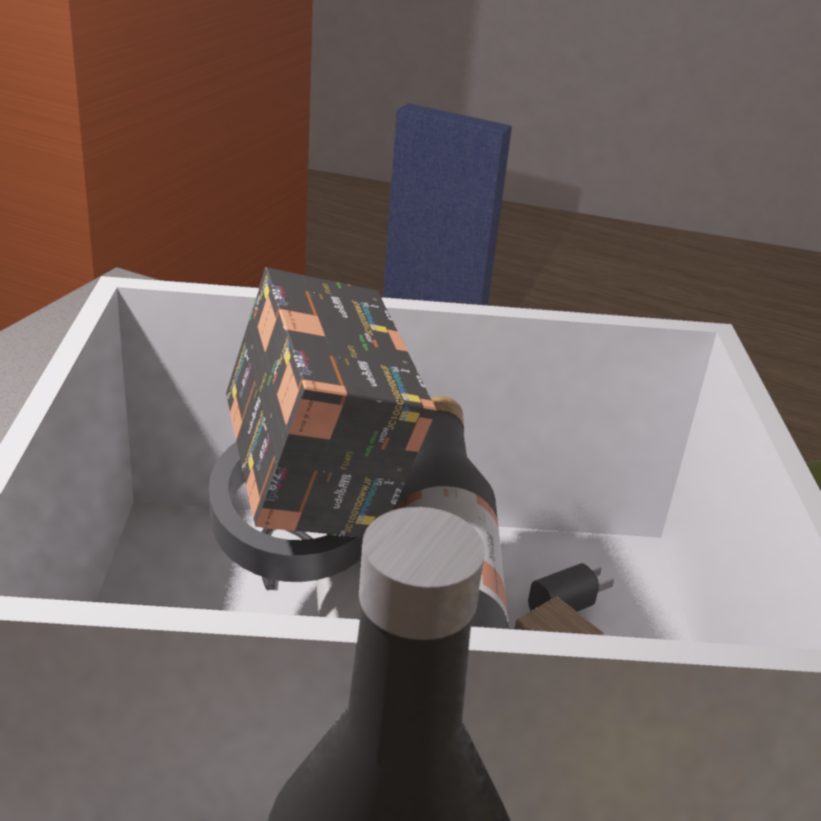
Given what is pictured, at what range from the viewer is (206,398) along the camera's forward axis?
68.6 centimetres

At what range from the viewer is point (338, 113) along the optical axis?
12.704ft

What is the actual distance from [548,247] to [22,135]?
2.444 m

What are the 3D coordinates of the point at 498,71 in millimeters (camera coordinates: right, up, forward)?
(310, 1191, 3657)

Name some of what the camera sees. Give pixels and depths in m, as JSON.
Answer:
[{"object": "plug", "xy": [569, 587], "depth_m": 0.653}]

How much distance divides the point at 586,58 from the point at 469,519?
334.1 centimetres

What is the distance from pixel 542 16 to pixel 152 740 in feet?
11.388

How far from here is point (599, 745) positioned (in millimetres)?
437

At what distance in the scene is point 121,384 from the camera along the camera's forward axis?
67.1 centimetres

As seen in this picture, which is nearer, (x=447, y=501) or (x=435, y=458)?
(x=447, y=501)

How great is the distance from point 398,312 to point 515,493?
163 mm

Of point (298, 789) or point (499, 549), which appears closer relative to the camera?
point (298, 789)

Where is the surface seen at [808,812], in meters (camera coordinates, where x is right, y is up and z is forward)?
(0.175, -0.177, 0.459)

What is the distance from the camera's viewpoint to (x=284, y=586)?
0.672 m

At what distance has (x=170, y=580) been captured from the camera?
66.8cm

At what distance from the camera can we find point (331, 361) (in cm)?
50.3

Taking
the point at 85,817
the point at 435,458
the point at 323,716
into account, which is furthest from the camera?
the point at 435,458

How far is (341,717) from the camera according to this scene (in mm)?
296
